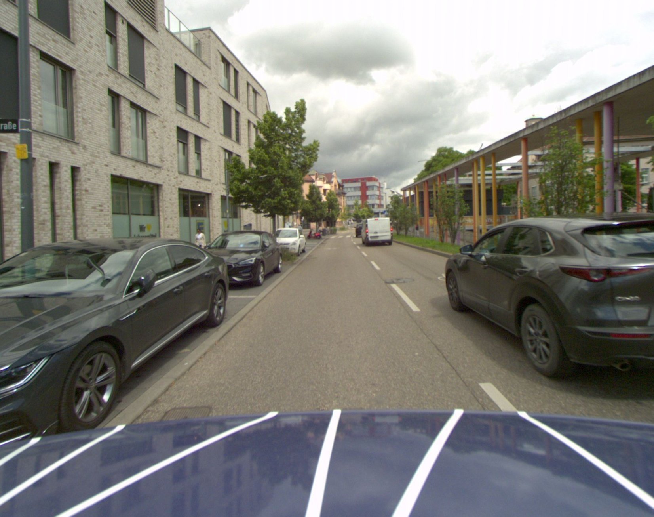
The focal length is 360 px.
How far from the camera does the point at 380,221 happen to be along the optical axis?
23.8m

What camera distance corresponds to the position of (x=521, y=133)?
17052mm

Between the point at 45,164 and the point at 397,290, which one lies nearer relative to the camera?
the point at 397,290

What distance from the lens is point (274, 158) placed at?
14.5m

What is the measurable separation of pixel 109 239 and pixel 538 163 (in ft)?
48.7

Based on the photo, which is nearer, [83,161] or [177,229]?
[83,161]

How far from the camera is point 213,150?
23177 millimetres

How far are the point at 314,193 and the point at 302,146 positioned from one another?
86.4 ft

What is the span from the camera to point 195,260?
5402 mm

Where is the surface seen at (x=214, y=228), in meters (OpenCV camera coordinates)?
(-7.31, -2.00, 23.45)

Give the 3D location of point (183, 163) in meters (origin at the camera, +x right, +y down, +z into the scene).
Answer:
(-8.28, -5.48, 20.55)

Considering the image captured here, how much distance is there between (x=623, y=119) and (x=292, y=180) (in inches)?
541

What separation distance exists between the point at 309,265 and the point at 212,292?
10.2m

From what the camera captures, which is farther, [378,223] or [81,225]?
[378,223]

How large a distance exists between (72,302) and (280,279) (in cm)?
714

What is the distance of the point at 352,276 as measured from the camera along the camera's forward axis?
10.6 m

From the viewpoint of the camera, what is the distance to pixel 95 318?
3.20 metres

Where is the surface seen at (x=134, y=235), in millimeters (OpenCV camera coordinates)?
(-8383, -1046, 15898)

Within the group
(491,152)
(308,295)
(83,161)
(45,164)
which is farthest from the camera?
(491,152)

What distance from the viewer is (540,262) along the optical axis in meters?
3.80

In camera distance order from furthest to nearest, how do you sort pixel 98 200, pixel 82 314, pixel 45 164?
1. pixel 98 200
2. pixel 45 164
3. pixel 82 314

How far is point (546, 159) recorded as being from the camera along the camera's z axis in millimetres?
8503

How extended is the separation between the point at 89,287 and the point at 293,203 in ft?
36.6
